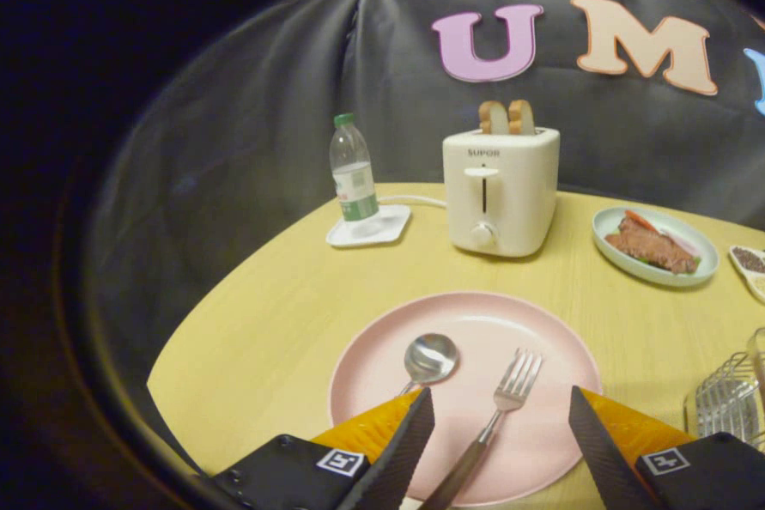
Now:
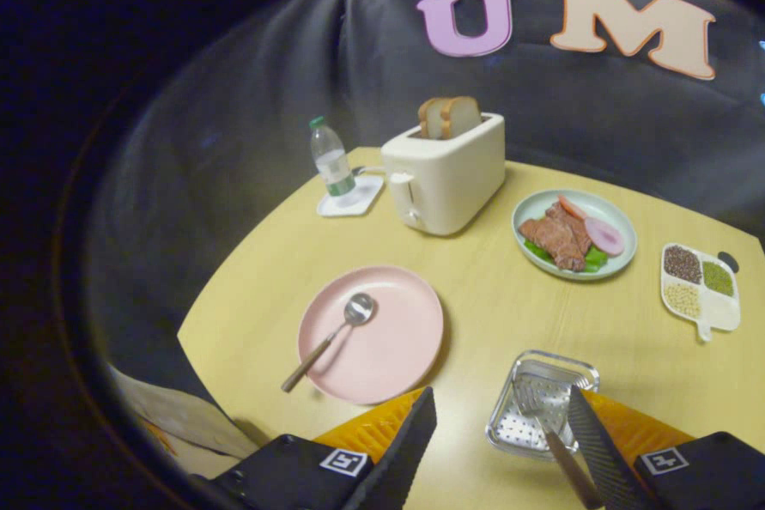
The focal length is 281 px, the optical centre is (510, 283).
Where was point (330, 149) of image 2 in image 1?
[355, 159]
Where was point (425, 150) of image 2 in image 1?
[509, 141]
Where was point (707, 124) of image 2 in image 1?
[717, 137]
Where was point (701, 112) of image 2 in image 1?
[711, 126]
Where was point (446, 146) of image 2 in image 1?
[531, 140]
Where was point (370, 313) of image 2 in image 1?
[453, 363]
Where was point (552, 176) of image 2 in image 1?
[595, 200]
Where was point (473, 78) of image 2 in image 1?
hidden
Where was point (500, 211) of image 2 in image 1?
[566, 234]
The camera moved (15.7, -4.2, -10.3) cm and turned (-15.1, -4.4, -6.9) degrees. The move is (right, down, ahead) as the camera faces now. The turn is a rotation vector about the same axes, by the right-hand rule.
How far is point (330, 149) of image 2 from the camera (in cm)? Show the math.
Same point in image 1: (355, 159)
Lens distortion: too large to triangulate
Depth ~ 38.7 cm
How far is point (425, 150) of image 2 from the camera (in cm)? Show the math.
Same point in image 1: (509, 141)
Lens distortion: too large to triangulate
Depth ~ 32.1 cm
